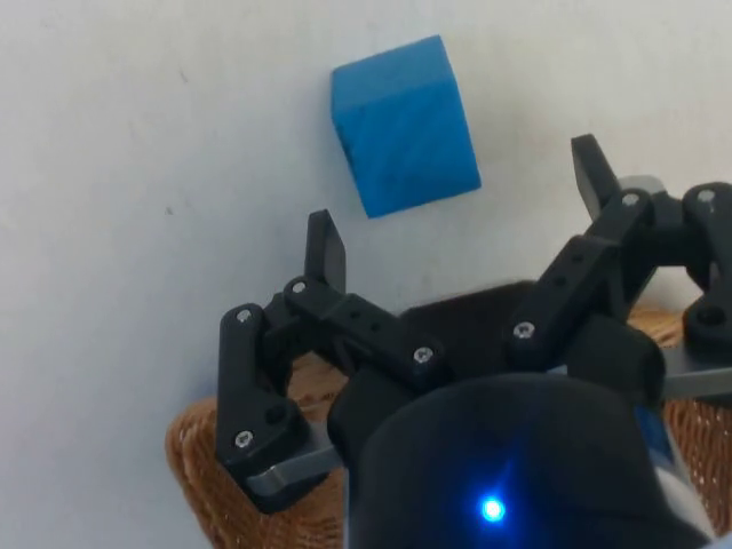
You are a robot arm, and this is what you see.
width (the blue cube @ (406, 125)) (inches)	2
